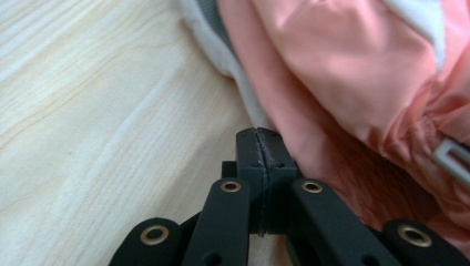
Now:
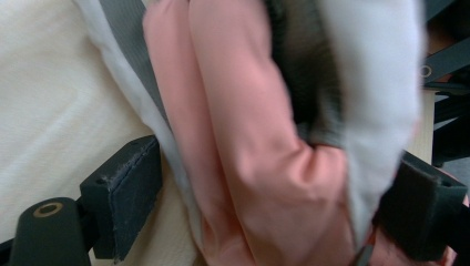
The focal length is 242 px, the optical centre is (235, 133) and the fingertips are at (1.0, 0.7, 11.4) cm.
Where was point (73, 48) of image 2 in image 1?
[170, 33]
